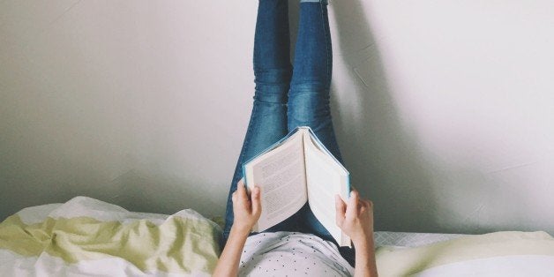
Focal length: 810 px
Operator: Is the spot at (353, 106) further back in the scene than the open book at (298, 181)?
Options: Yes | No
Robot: Yes
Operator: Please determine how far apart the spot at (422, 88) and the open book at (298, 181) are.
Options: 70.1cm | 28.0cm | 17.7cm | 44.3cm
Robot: 44.3cm
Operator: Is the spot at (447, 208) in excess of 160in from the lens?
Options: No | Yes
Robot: No
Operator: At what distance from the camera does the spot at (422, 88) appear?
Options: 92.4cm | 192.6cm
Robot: 192.6cm
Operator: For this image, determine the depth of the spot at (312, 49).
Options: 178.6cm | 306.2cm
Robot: 178.6cm
